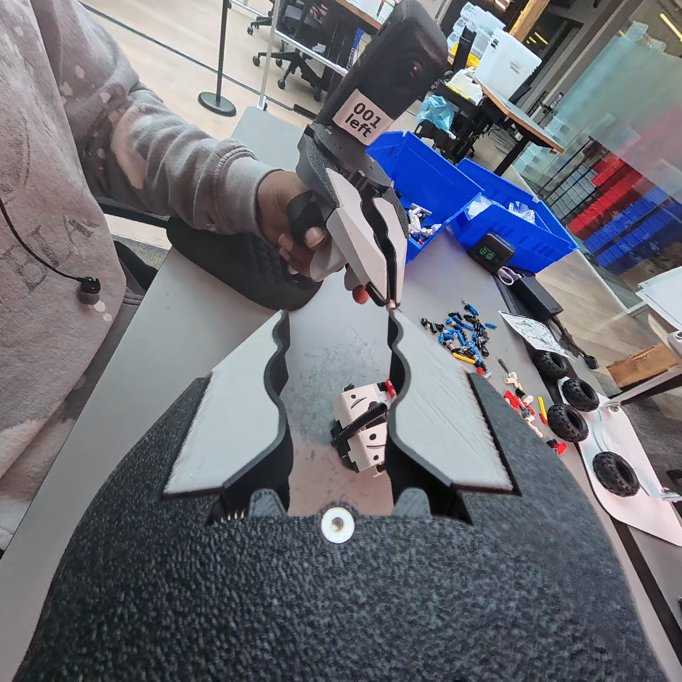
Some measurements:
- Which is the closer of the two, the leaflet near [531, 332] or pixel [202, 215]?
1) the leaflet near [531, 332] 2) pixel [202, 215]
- 2
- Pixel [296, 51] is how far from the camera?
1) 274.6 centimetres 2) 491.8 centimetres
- 1
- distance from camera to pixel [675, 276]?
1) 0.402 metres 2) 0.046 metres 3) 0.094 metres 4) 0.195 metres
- 1
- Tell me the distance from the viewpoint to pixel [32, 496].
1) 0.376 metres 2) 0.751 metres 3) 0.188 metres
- 3
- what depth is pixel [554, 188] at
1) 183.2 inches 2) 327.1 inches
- 1
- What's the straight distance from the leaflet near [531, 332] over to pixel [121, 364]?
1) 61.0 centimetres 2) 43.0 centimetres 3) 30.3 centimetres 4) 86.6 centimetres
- 1
